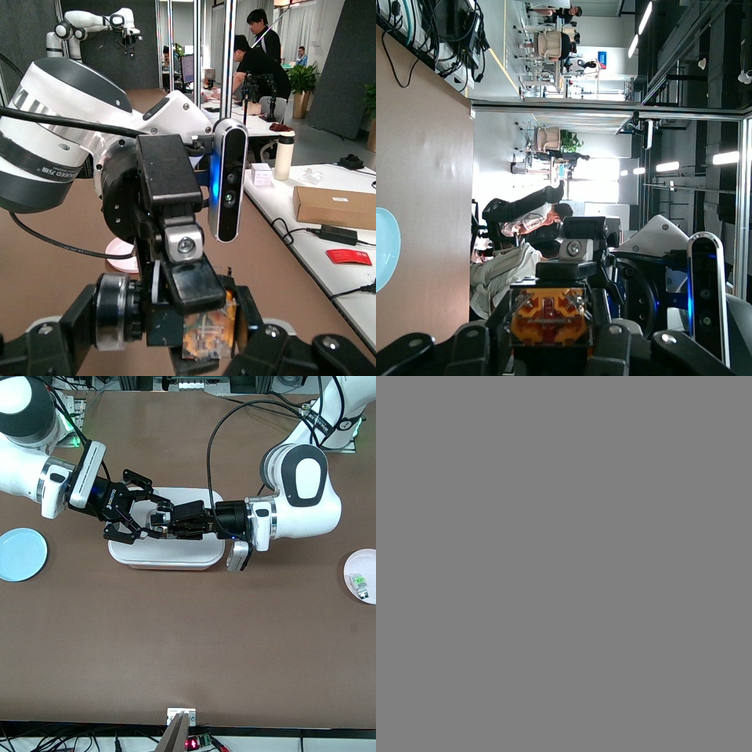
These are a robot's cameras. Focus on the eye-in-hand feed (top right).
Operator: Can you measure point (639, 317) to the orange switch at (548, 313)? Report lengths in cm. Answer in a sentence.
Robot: In the real scene, point (639, 317) and the orange switch at (548, 313) are separated by 15.2 cm, point to point.
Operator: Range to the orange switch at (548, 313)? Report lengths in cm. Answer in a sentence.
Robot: The range from the camera to the orange switch at (548, 313) is 15.6 cm.
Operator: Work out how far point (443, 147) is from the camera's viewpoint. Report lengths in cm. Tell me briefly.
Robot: Point (443, 147) appears at a camera distance of 101.7 cm.
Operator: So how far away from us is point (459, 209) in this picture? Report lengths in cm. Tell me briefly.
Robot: The camera is separated from point (459, 209) by 118.6 cm.
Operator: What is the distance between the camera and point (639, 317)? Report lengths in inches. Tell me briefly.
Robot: The range from the camera to point (639, 317) is 10.8 in.
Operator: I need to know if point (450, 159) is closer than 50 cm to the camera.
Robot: No.
